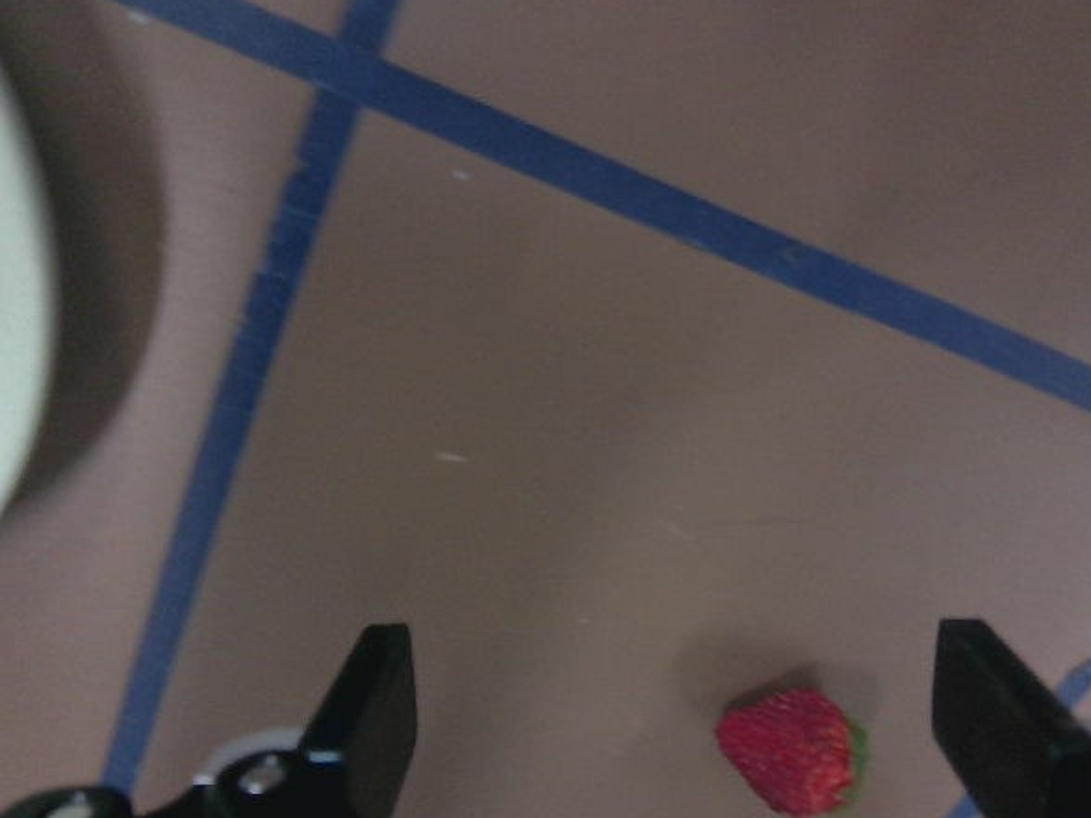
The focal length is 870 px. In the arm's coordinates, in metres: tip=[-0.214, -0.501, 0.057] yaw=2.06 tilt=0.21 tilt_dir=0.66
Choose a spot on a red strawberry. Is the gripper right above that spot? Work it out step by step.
Red strawberry: pixel (793, 744)
Spot straight below the gripper: (651, 492)
Error right in the image ≈ 0.035 m
Error up in the image ≈ -0.063 m
Image right, in the arm's axes = (cos(yaw), sin(yaw)) = (cos(2.06), sin(2.06)) = (-0.470, 0.883)
Image up, in the arm's axes = (-sin(yaw), cos(yaw)) = (-0.883, -0.470)
Move = error right · image right + error up · image up = 0.035 · (-0.470, 0.883) + (-0.063) · (-0.883, -0.470) = (0.039, 0.061) m
Target = tip + move = (-0.214, -0.501) + (0.039, 0.061) = (-0.175, -0.440) m
Length of the move = √(0.039² + 0.061²) = 0.072 m
Lined up (within 0.02 m)? 0.072 ≥ 0.02, so no
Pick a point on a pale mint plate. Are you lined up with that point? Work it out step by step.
Pale mint plate: pixel (26, 240)
Spot straight below the gripper: (651, 492)
Error right in the image ≈ -0.122 m
Error up in the image ≈ 0.069 m
Image right, in the arm's axes = (cos(yaw), sin(yaw)) = (cos(2.06), sin(2.06)) = (-0.470, 0.883)
Image up, in the arm's axes = (-sin(yaw), cos(yaw)) = (-0.883, -0.470)
Move = error right · image right + error up · image up = -0.122 · (-0.470, 0.883) + 0.069 · (-0.883, -0.470) = (-0.004, -0.140) m
Target = tip + move = (-0.214, -0.501) + (-0.004, -0.140) = (-0.218, -0.641) m
Length of the move = √((-0.004)² + (-0.140)²) = 0.140 m
Lined up (within 0.02 m)? 0.140 ≥ 0.02, so no
